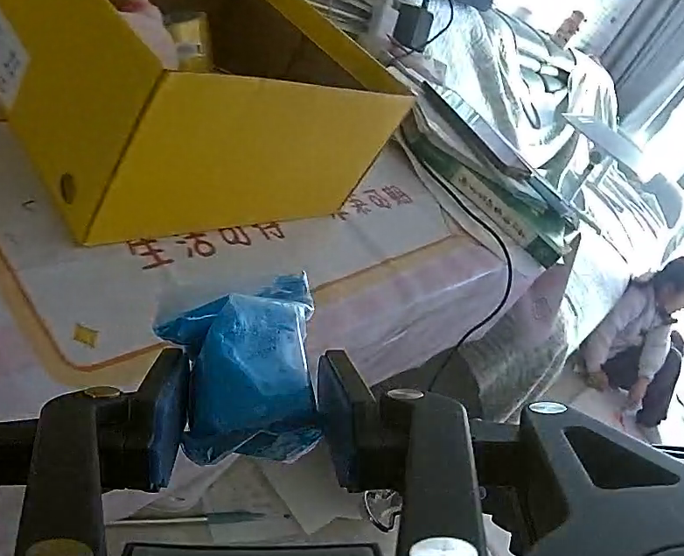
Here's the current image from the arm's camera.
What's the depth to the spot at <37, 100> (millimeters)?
349 millimeters

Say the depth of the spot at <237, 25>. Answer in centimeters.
54.7 centimeters

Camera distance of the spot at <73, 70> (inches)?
12.7 inches

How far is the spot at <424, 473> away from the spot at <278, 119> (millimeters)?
310 millimeters

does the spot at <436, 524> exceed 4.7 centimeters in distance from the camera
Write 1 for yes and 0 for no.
1

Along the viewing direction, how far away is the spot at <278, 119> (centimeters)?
36.6 centimeters

